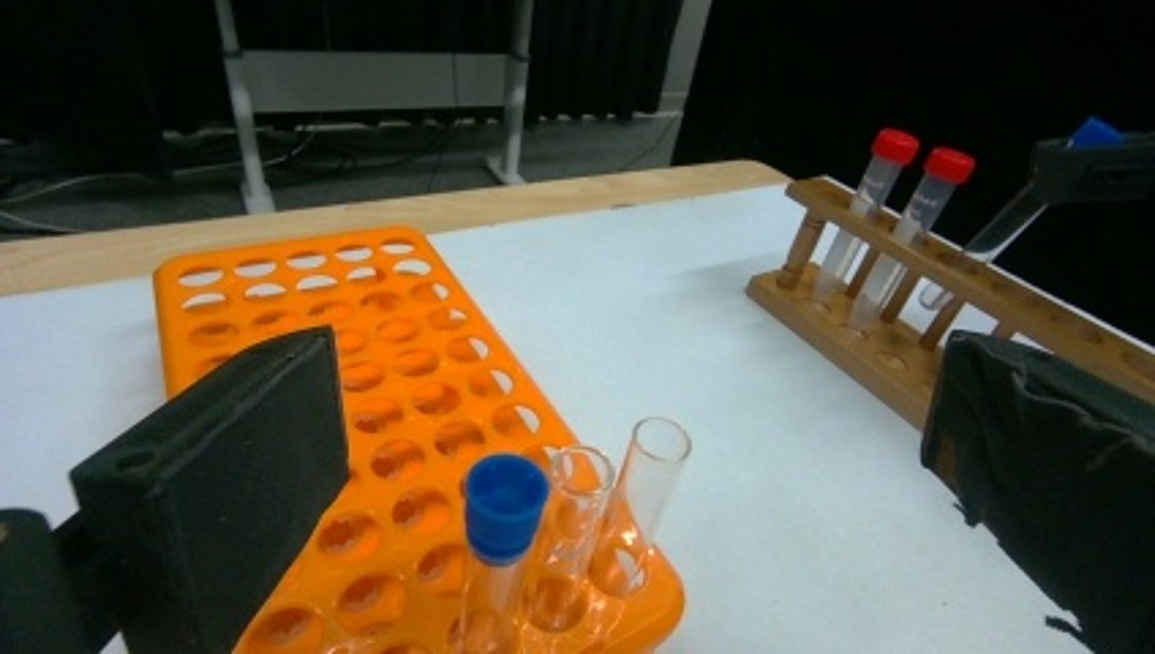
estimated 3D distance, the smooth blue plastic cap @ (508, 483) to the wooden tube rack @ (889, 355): 32 cm
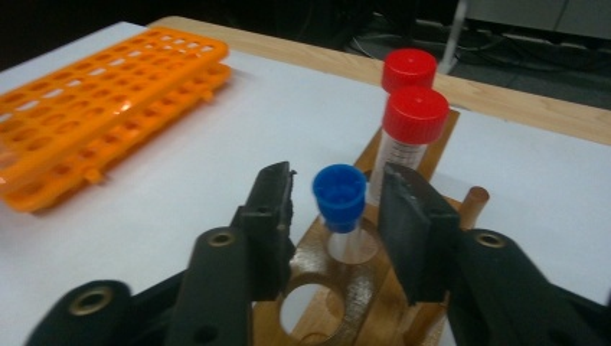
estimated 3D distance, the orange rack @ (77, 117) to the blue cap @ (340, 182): 27 cm
